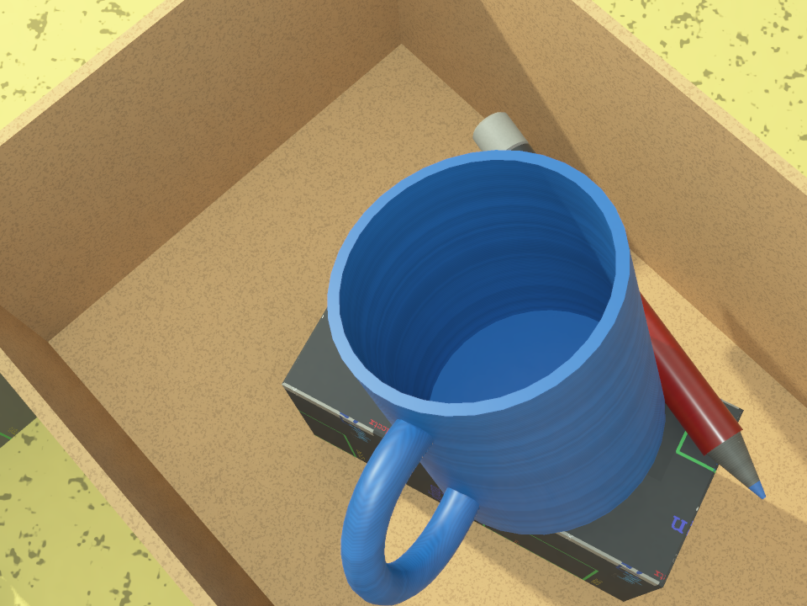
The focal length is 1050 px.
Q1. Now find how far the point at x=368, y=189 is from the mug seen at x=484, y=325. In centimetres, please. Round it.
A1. roughly 13 centimeters

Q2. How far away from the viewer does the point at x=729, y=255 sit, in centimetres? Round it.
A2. roughly 35 centimeters

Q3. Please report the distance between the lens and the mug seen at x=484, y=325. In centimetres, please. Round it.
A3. roughly 32 centimeters

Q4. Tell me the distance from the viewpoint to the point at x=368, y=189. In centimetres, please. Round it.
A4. roughly 43 centimeters

